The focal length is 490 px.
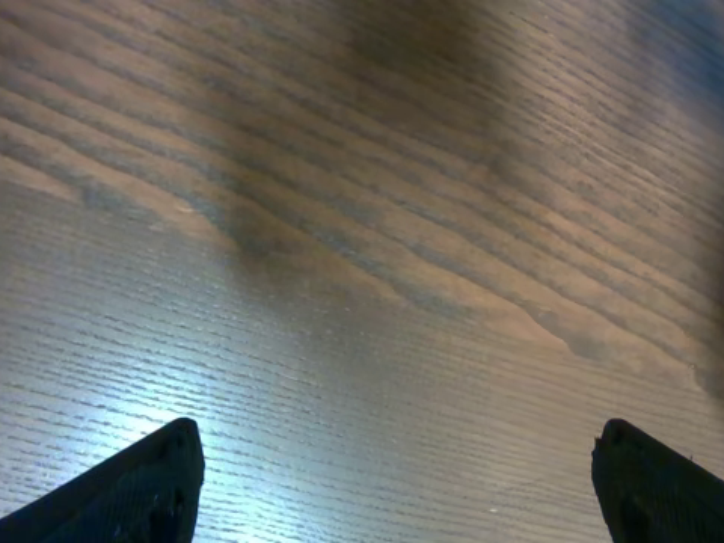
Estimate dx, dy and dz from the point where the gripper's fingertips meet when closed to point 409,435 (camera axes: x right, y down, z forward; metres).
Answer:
(0.016, 0.040, 0.125)

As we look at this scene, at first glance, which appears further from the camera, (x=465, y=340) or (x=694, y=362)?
(x=694, y=362)

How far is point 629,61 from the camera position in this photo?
233 mm

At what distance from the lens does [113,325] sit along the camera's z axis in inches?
7.65

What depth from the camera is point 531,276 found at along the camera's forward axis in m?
0.23

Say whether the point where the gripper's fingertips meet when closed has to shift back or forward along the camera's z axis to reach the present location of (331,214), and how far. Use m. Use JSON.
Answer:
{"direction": "forward", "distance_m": 0.113}

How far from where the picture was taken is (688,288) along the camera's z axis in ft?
0.81

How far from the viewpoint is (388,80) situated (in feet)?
0.69

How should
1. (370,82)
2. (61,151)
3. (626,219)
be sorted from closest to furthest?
(61,151), (370,82), (626,219)

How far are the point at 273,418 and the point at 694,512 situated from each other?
0.17 meters

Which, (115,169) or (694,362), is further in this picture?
(694,362)

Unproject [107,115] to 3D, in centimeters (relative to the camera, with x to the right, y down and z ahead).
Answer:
(-9.5, -5.8, 19.0)

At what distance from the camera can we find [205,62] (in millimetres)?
195

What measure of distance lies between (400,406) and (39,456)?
0.14 meters

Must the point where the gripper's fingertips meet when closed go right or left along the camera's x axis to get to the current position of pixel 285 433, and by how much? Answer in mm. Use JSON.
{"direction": "left", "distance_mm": 38}

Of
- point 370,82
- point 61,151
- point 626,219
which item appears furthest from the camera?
point 626,219

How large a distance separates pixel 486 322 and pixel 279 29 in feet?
0.50

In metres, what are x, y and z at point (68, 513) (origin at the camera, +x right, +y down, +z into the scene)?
(-0.036, 0.030, 0.063)

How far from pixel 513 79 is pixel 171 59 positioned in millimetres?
146

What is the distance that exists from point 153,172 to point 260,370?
8.8cm

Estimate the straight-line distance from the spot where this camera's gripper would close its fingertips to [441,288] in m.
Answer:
0.13

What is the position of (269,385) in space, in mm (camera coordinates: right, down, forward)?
(-38, 47, 207)

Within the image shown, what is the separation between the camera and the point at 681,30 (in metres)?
0.24

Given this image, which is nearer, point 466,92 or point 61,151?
point 61,151

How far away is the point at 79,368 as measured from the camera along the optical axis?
193 mm

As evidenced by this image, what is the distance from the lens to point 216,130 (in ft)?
0.65

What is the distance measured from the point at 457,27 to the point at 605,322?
0.517ft
